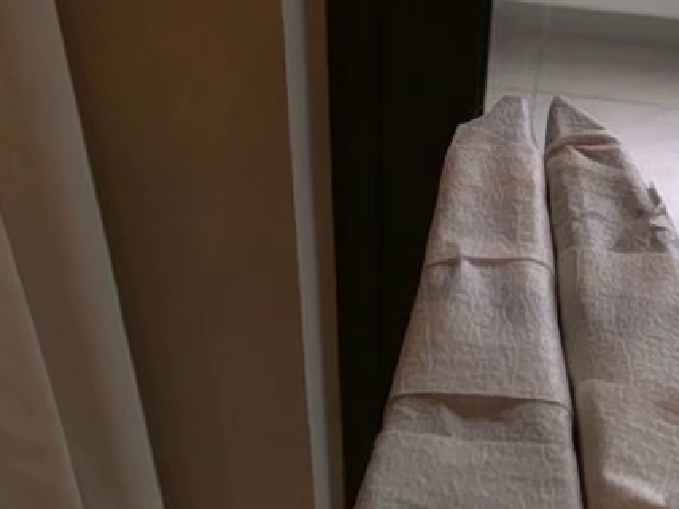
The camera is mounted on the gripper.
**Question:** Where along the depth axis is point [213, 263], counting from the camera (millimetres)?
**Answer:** 706 millimetres

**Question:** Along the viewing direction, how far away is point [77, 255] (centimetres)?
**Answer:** 61.9 centimetres

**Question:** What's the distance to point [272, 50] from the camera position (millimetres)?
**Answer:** 587 millimetres

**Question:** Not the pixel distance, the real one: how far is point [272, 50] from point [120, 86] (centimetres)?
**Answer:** 10.1 centimetres

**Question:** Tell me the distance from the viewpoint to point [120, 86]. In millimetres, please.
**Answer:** 627 millimetres

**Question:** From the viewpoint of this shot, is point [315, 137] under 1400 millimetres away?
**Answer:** yep

